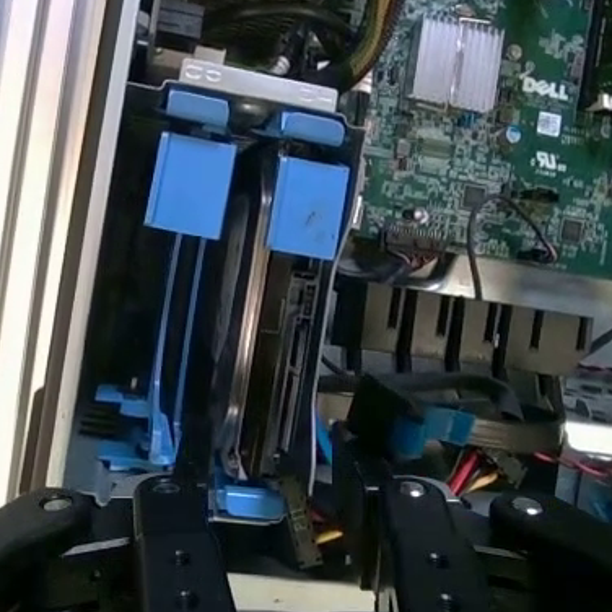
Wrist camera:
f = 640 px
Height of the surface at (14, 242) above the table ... 0.0 cm
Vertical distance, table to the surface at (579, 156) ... 2.7 cm
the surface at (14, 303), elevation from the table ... 0.0 cm
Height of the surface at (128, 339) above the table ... 12.5 cm
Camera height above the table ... 33.7 cm
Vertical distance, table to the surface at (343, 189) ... 16.3 cm
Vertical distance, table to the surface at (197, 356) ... 12.1 cm
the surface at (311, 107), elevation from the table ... 16.3 cm
